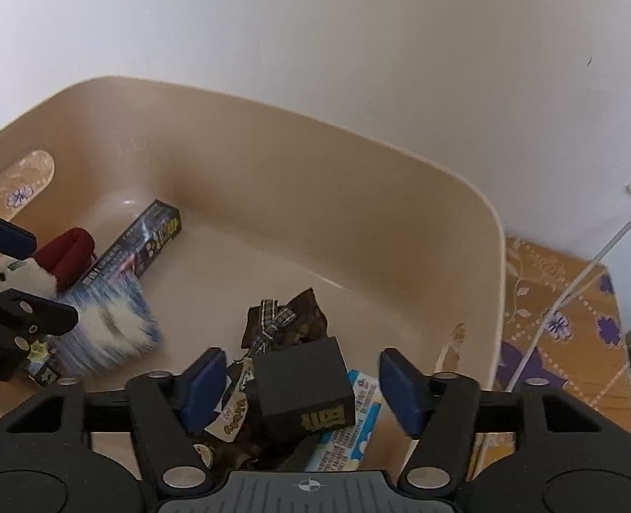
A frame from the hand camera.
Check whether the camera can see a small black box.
Yep.
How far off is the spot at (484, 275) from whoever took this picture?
17.8 cm.
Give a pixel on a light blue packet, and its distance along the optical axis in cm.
(351, 432), 17.9 cm
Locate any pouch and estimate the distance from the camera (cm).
(290, 322), 22.5 cm
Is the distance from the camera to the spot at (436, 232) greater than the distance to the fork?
Not found.
